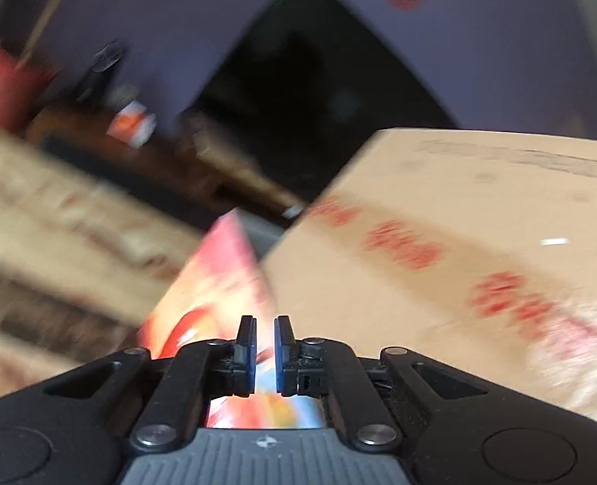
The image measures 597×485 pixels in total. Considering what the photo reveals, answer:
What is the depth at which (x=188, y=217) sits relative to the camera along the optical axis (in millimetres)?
1241

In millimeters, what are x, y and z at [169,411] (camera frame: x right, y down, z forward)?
(-25, 33, 65)

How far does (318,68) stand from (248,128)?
0.338 m

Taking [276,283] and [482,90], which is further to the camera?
[482,90]

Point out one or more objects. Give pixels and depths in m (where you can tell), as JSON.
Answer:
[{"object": "red snack bag", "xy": [221, 284], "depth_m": 0.358}, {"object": "cardboard box", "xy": [477, 254]}]

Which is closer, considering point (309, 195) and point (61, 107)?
point (61, 107)

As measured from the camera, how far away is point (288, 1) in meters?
1.035

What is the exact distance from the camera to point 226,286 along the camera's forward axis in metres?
0.351

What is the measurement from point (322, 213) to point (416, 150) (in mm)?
105

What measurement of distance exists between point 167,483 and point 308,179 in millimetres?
1508

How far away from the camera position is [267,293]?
1.066 ft

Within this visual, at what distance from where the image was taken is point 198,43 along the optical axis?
129.9cm

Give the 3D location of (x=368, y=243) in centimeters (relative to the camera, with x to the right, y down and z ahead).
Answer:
(5.1, 0.0, 27.2)

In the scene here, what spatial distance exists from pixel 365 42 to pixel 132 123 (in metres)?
0.874

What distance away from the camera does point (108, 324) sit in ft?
1.394

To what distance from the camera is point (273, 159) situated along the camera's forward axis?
141.6 centimetres

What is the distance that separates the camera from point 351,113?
1.386 meters

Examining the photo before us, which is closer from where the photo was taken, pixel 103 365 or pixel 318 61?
pixel 103 365
